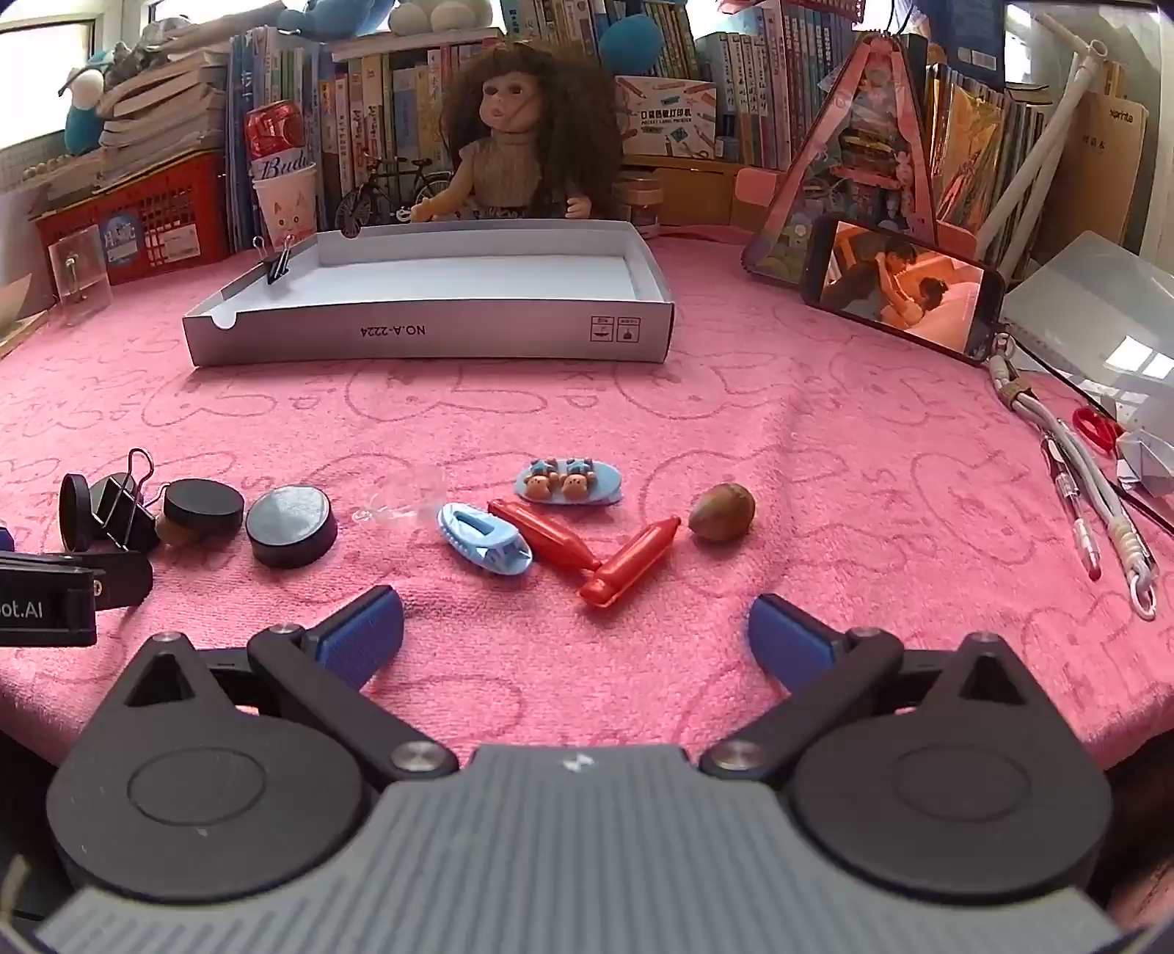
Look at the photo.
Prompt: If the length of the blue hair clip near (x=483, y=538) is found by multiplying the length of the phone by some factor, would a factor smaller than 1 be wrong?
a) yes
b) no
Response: b

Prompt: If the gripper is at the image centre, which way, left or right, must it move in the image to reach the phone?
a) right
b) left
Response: a

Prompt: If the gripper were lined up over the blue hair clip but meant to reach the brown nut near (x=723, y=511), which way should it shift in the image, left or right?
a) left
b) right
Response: b

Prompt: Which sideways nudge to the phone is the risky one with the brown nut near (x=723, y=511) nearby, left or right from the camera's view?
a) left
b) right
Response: a

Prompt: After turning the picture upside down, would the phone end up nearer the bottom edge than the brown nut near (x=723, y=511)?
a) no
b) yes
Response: b

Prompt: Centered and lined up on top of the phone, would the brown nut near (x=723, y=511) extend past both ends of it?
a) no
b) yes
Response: a

